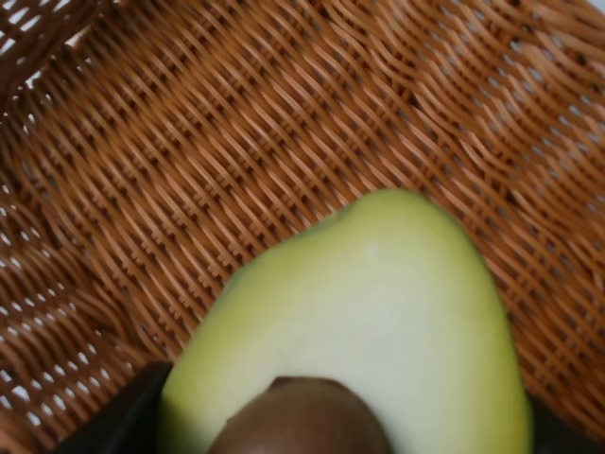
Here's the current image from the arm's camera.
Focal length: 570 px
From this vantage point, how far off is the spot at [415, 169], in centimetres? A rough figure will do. That's 21 cm.
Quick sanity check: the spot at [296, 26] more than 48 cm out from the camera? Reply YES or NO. NO.
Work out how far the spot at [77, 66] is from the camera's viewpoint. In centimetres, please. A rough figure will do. It's roughly 23 cm from the lens.
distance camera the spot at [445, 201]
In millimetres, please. I'd estimate 207 mm.
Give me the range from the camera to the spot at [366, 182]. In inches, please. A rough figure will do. Depth: 8 in.
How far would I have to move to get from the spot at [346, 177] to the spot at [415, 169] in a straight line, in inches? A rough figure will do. Just about 1 in.
